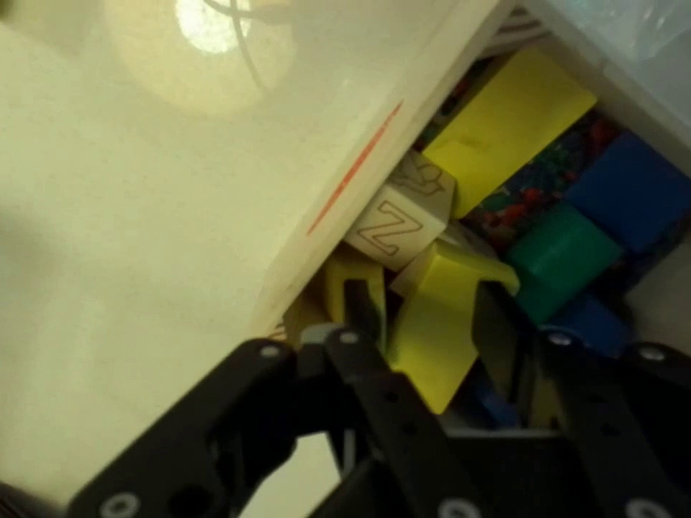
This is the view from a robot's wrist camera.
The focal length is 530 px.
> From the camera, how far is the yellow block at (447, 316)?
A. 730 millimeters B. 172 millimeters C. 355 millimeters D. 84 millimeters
B.
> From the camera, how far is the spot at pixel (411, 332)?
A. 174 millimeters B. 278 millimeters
A.
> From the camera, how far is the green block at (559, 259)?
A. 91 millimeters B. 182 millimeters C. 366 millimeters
B.
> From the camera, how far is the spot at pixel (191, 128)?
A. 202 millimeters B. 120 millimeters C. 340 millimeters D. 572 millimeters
A.
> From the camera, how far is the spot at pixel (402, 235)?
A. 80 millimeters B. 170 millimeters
B.
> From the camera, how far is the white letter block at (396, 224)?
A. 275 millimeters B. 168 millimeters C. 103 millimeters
B.
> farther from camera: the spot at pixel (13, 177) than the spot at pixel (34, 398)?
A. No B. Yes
A.
